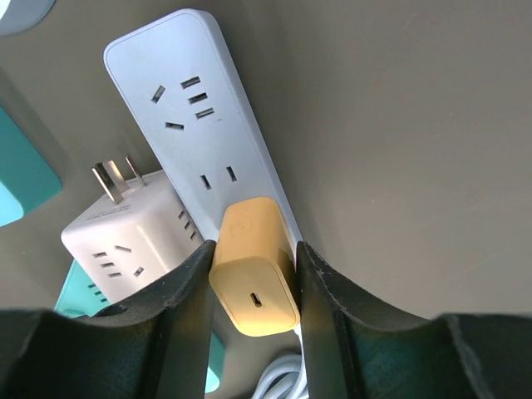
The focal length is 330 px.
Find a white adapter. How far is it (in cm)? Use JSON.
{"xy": [135, 234], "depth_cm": 14.4}
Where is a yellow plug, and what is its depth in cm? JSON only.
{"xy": [252, 276], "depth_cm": 12.1}
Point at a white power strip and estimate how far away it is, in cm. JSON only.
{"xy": [172, 71], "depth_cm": 13.0}
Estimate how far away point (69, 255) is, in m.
0.24
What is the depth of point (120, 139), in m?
0.18
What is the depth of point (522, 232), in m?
0.17
